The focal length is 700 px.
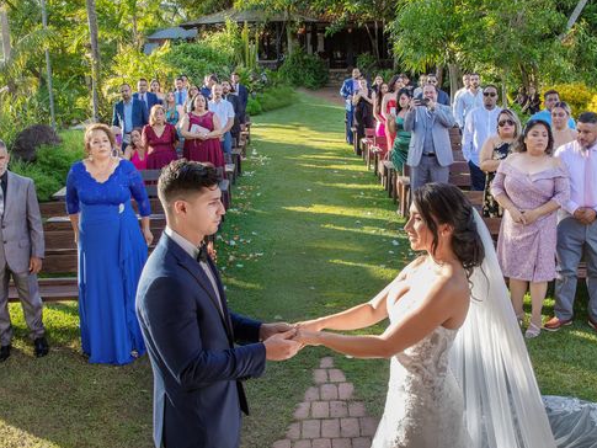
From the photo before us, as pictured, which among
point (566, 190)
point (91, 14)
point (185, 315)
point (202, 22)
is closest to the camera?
point (185, 315)

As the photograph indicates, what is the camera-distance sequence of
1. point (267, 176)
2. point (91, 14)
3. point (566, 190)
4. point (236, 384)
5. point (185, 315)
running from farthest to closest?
point (91, 14) > point (267, 176) > point (566, 190) > point (236, 384) > point (185, 315)

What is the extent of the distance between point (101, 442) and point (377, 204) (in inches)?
301

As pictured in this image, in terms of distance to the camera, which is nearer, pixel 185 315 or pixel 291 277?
pixel 185 315

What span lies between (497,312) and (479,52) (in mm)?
13579

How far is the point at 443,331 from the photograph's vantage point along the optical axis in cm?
319

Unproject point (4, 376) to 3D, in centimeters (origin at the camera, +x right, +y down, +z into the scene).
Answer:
(-250, 130, 605)

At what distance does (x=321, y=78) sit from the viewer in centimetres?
3536

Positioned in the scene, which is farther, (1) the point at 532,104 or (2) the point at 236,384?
(1) the point at 532,104

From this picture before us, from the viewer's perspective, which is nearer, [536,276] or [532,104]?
[536,276]

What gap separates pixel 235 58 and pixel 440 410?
89.5 ft

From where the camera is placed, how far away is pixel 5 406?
5.53 meters

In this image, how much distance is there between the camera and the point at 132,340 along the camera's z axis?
20.7ft

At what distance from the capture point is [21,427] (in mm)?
5216

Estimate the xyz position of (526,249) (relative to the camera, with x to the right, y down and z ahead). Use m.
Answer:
(2.14, 0.24, 6.51)

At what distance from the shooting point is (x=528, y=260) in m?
6.51

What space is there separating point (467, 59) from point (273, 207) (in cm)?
789

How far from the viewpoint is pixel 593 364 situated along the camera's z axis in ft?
19.5

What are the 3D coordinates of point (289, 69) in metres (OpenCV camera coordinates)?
(-0.42, -7.62, 34.67)

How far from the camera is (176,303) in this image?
2.81m

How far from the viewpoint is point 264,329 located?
3.43 metres

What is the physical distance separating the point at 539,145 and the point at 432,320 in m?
3.78

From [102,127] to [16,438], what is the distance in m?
2.60
